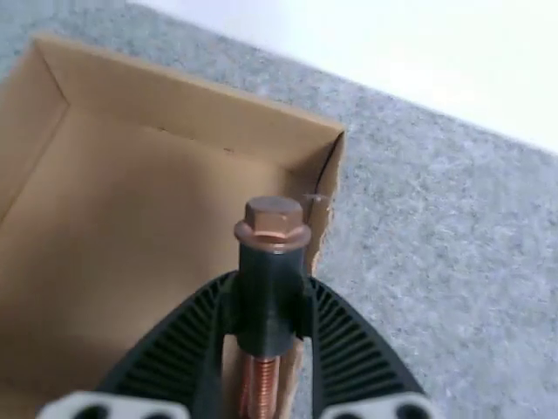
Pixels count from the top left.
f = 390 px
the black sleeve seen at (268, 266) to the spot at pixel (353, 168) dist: 15.1 centimeters
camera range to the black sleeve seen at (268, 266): 11.2 centimeters
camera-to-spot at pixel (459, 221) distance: 24.5 centimeters
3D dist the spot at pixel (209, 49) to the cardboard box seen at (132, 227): 13.5 centimeters
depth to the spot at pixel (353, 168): 24.9 centimeters
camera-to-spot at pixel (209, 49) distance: 27.1 centimeters
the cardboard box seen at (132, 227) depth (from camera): 21.6 centimeters
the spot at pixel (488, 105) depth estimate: 26.7 centimeters
